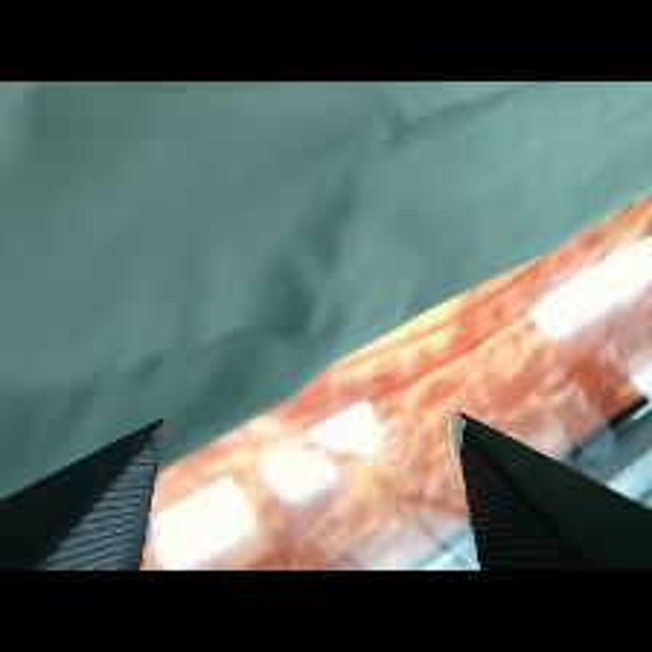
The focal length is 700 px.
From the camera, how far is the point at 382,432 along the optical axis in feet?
1.244

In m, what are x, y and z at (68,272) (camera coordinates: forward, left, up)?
(0.224, 0.075, 0.021)

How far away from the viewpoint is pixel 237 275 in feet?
0.865

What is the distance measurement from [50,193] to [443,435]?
0.277 m

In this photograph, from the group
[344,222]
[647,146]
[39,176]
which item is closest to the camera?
[39,176]

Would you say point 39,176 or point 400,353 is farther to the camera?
point 400,353

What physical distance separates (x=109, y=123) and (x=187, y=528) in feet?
0.628

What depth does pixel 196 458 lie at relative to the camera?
31.2 centimetres

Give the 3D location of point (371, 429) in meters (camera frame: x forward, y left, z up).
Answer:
(0.372, -0.036, -0.049)

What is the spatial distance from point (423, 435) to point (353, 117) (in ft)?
0.659

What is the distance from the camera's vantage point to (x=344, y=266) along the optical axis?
0.970 ft

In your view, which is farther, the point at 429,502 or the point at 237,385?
the point at 429,502

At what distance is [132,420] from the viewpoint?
0.871ft

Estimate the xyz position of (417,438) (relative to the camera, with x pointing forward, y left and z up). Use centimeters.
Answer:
(39.9, -6.5, -5.8)

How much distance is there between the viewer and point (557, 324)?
43.8 centimetres

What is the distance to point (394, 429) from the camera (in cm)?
38.3

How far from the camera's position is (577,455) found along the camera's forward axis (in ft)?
1.715

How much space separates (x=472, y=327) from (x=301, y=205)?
16.0 cm

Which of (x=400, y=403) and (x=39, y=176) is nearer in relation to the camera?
(x=39, y=176)

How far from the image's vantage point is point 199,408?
0.283m

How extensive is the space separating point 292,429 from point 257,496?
3.8 cm

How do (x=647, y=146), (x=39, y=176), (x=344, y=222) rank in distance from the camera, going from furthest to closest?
1. (x=647, y=146)
2. (x=344, y=222)
3. (x=39, y=176)

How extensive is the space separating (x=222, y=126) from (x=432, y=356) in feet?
0.628
